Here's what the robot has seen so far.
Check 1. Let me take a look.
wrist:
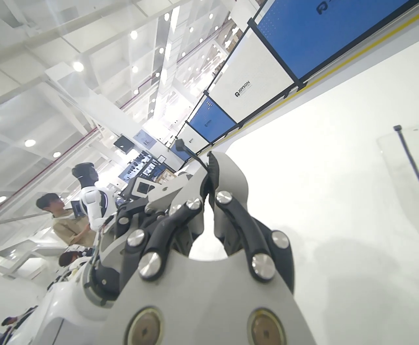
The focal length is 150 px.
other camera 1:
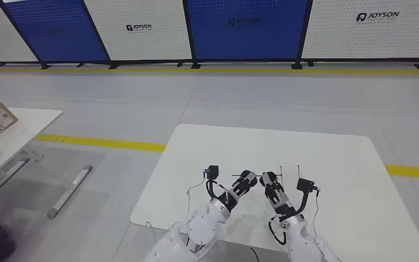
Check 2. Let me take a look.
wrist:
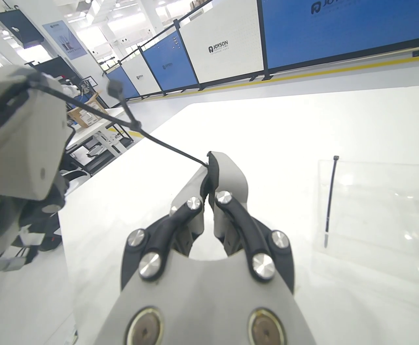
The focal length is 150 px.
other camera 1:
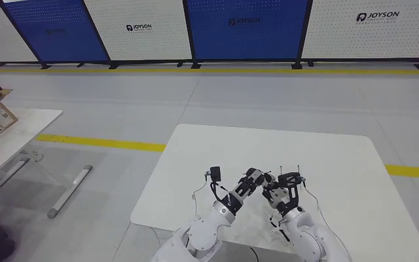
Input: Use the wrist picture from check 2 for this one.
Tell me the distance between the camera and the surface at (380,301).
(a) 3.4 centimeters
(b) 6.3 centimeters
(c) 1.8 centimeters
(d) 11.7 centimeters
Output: d
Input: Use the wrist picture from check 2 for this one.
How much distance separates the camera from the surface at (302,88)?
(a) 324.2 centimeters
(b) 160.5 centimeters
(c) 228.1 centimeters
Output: b
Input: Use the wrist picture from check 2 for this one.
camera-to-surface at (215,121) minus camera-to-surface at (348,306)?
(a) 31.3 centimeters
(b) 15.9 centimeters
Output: a
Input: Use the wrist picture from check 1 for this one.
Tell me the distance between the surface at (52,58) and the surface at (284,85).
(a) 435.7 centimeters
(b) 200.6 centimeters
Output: a
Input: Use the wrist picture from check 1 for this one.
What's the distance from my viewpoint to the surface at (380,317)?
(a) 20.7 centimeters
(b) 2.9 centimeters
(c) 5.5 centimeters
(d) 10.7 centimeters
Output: d
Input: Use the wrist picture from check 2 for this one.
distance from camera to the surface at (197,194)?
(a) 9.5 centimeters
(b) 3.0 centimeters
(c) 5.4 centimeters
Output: a
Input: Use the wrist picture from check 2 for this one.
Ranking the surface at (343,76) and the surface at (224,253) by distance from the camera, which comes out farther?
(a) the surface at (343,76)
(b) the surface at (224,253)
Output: a
